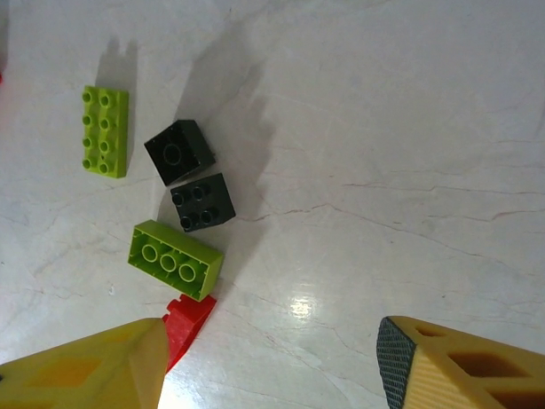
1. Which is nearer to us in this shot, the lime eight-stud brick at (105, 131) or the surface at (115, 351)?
the surface at (115, 351)
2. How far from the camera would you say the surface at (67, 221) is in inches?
11.7 inches
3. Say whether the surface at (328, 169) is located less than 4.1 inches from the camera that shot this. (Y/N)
N
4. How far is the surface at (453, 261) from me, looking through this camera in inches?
7.9 inches
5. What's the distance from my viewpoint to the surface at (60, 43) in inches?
10.1 inches
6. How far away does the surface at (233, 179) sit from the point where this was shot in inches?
9.3 inches
